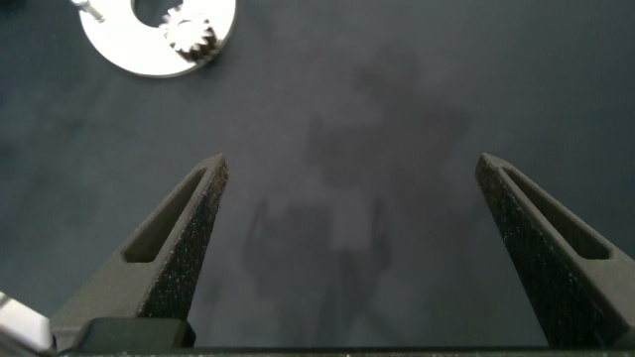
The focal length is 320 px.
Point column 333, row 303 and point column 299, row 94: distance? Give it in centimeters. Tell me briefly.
The real-world distance between point column 333, row 303 and point column 299, row 94 is approximately 19.7 centimetres.
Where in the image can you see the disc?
column 119, row 50
